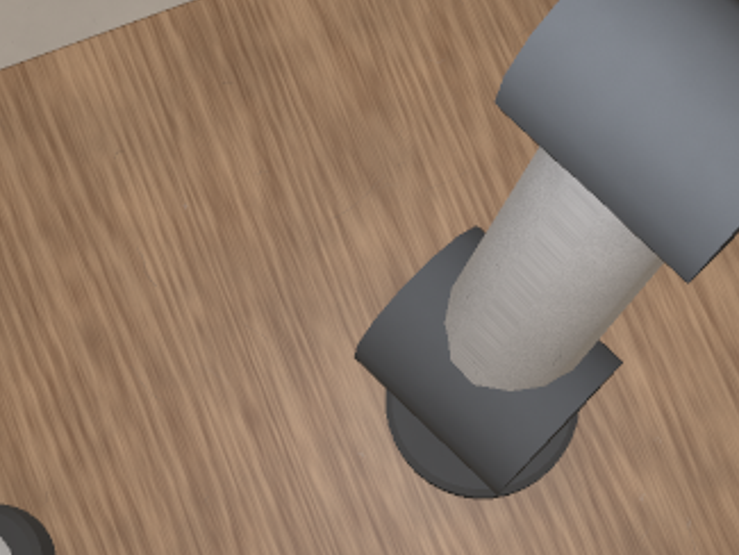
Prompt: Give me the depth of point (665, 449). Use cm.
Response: 79.5

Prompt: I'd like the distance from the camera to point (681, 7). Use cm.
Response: 43.6

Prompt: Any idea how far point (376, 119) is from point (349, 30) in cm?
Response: 5.9

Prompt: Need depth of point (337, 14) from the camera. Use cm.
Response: 86.3

